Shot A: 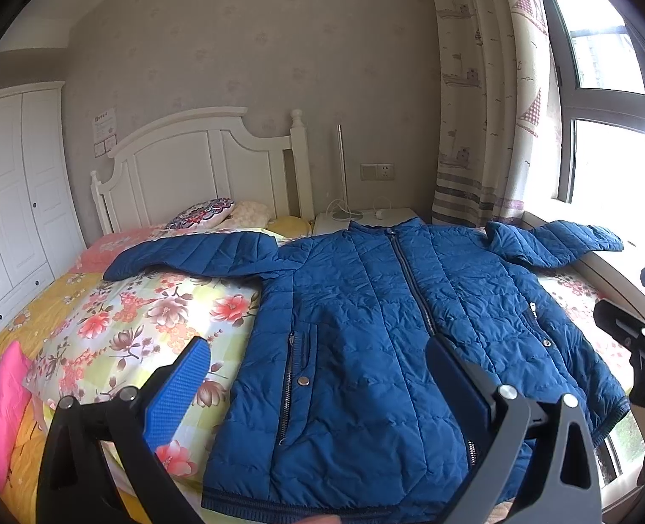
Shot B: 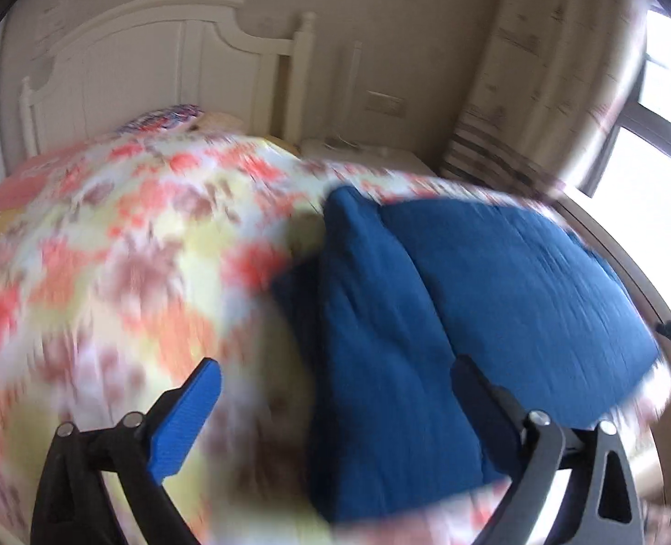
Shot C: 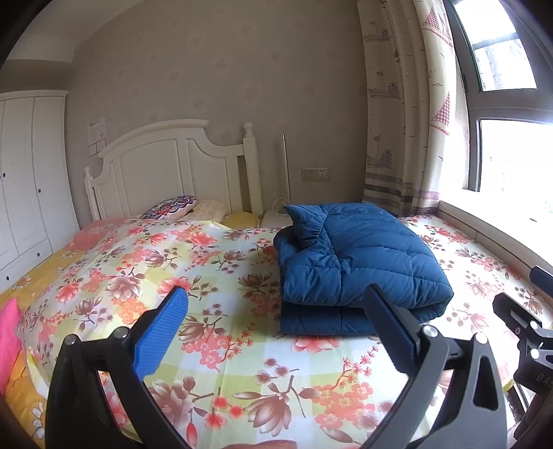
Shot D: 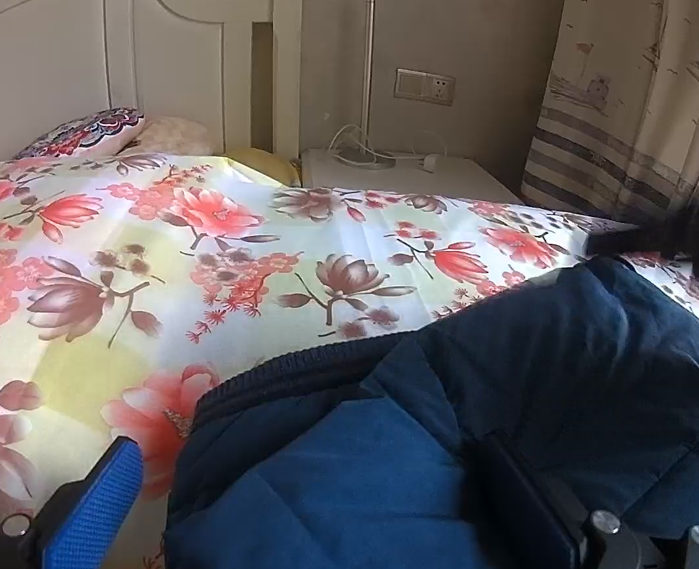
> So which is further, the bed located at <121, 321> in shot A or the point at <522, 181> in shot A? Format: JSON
{"value": "point at <522, 181> in shot A"}
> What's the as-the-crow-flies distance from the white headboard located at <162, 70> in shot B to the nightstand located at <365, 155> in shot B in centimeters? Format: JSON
{"value_cm": 92.8}
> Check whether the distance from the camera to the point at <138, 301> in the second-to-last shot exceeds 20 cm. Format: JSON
{"value": true}
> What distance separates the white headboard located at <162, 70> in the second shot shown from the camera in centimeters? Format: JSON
{"value_cm": 76.0}
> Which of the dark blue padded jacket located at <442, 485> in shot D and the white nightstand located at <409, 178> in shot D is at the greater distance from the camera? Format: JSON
{"value": "white nightstand"}
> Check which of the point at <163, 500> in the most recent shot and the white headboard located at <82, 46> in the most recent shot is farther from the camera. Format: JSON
{"value": "white headboard located at <82, 46> in the most recent shot"}
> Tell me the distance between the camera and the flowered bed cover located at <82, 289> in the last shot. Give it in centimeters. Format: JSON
{"value_cm": 20.6}
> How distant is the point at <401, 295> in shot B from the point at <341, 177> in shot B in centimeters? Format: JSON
{"value_cm": 32.0}
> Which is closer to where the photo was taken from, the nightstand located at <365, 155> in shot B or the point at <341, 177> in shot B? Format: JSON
{"value": "point at <341, 177> in shot B"}
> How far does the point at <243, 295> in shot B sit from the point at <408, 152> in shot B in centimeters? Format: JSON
{"value_cm": 119.3}
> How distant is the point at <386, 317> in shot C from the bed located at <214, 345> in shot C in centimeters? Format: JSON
{"value_cm": 26.0}
